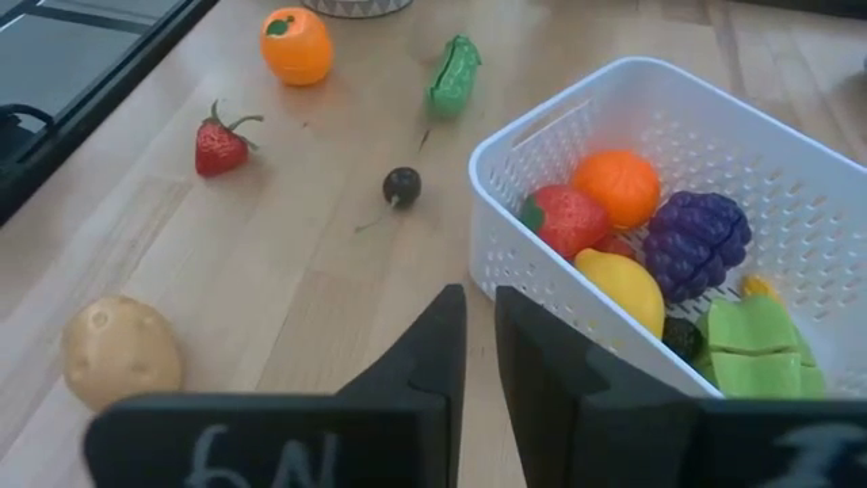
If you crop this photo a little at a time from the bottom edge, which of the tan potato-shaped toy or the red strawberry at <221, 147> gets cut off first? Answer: the tan potato-shaped toy
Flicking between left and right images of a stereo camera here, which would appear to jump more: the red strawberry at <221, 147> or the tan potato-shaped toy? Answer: the tan potato-shaped toy
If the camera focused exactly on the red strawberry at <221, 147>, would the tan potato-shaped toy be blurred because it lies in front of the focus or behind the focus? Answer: in front of the focus
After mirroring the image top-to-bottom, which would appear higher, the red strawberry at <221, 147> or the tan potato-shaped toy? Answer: the tan potato-shaped toy
